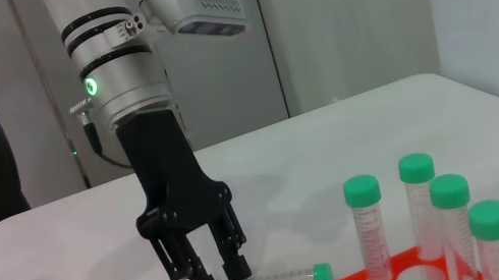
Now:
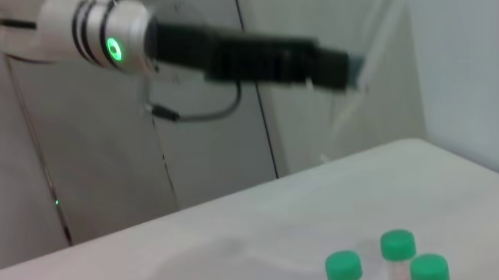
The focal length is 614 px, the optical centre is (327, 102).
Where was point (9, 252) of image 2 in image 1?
[33, 201]
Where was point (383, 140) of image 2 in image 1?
[395, 77]
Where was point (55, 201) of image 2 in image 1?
[73, 151]
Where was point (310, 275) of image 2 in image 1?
[328, 206]
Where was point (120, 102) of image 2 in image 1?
hidden
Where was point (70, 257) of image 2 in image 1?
[91, 198]
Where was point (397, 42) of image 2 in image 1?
out of view
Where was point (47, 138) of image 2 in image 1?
[61, 90]
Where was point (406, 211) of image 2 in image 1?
[422, 142]
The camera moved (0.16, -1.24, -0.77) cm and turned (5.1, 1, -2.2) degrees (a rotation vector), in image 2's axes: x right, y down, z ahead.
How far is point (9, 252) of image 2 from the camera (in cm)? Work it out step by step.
Match in image 1: (33, 201)
Lens distortion: small
Without the rotation = (33, 201) rotated by (-5.1, -1, 2.2) degrees = (10, 247)
Disparity in y = 247 - 252 = -5 px, too small to triangulate
Depth by eye ≈ 204.3 cm
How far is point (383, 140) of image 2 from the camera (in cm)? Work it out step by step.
Match in image 1: (395, 77)
Lens distortion: small
Without the rotation = (395, 77) rotated by (-5.1, -1, 2.2) degrees = (384, 134)
Disparity in y = 134 - 140 = -6 px, too small to triangulate
Depth by eye ≈ 140.2 cm
